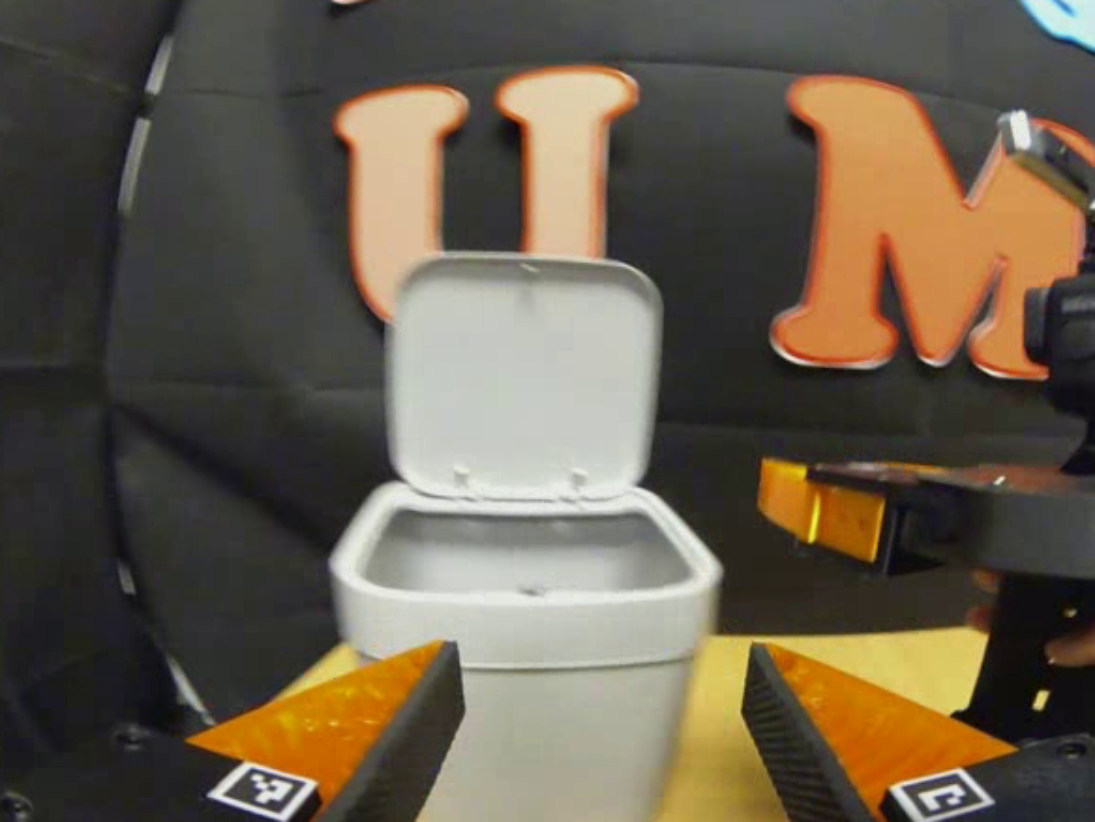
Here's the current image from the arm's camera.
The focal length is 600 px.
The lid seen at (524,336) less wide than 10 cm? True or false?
False.
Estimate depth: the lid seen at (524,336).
The camera is 47.1 cm from the lid seen at (524,336).
